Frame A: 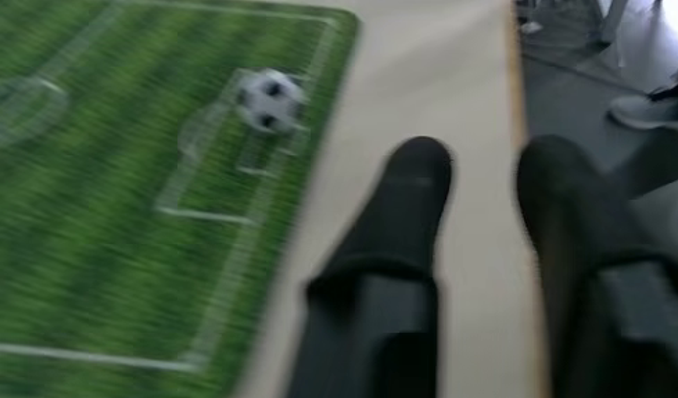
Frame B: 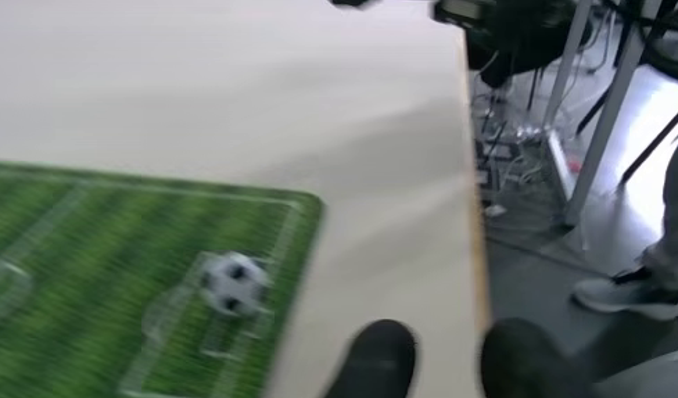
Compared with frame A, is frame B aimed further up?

Yes

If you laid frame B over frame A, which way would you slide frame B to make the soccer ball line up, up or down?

Up

